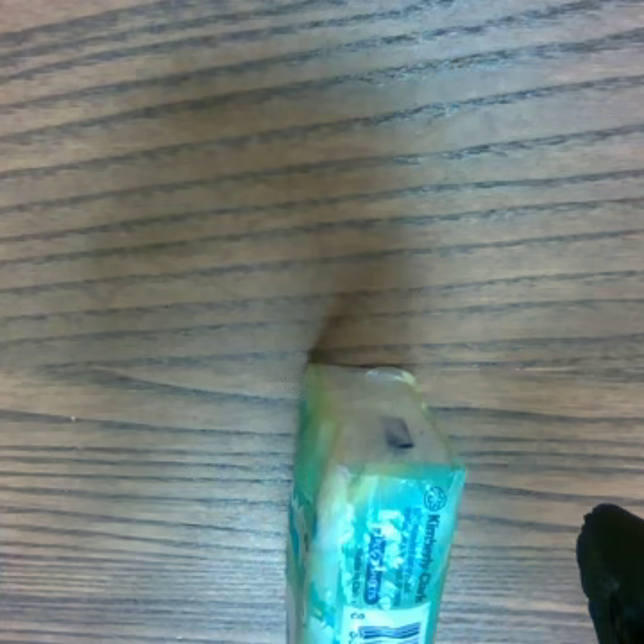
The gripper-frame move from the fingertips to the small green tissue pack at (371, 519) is 11 mm right, 4 mm up and 1 mm back.
